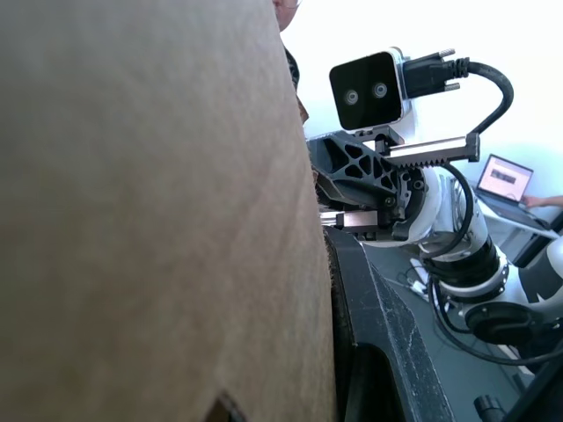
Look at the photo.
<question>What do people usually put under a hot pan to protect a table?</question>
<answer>A trivet</answer>
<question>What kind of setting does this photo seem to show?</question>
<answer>It looks like an indoor workspace with robot equipment and a pale wall behind it.</answer>
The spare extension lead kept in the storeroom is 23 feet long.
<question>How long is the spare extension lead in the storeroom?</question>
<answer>The spare extension lead is 23 feet long.</answer>
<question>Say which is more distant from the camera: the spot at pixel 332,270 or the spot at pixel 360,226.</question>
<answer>spot at pixel 360,226</answer>
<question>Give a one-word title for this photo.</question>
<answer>Robotics</answer>
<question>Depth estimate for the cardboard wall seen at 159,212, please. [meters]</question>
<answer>0.040</answer>
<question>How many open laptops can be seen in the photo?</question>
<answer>Just one</answer>
